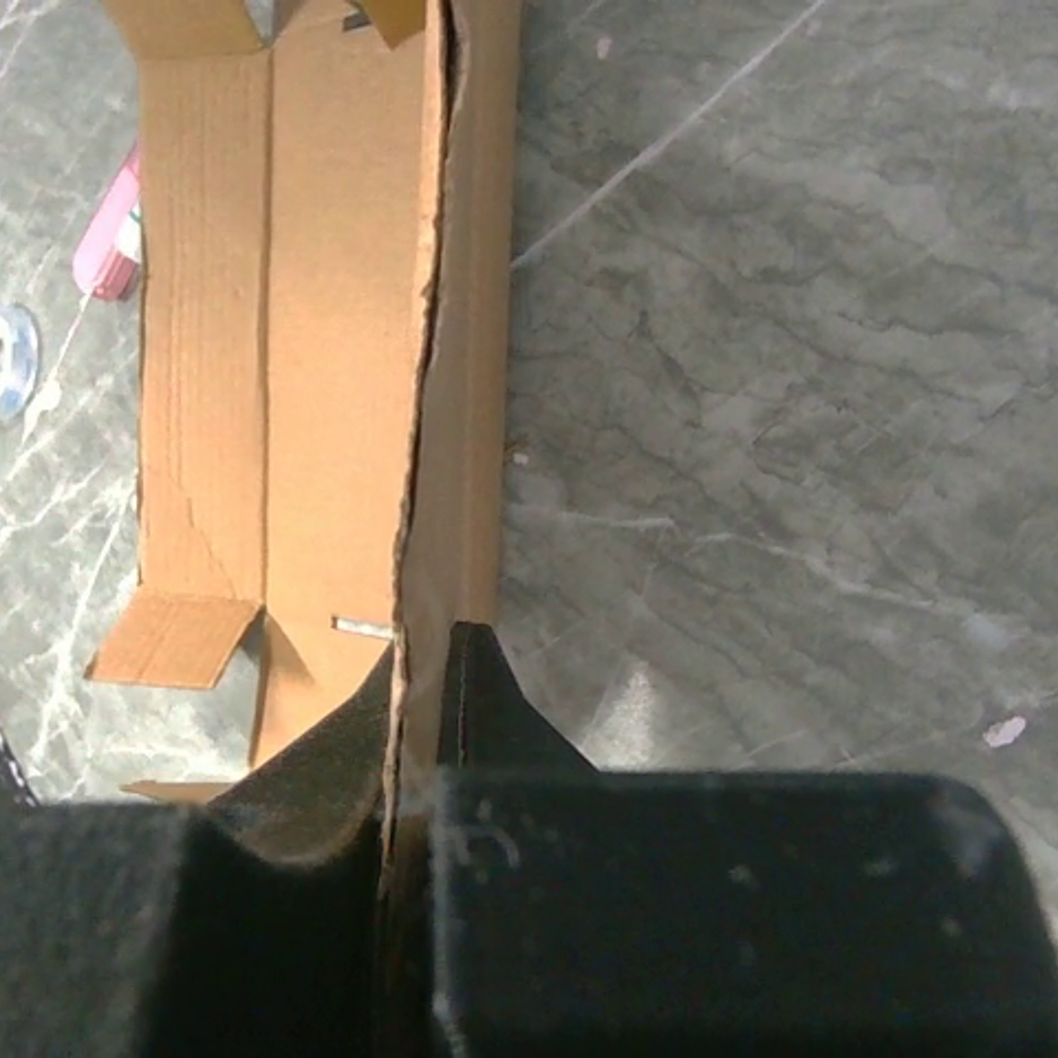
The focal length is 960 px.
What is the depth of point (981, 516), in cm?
19.0
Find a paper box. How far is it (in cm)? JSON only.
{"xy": [331, 115], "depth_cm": 28.2}
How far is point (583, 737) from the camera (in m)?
0.24
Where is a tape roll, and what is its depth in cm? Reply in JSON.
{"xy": [1, 340], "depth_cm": 41.8}
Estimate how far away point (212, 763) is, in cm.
32.4
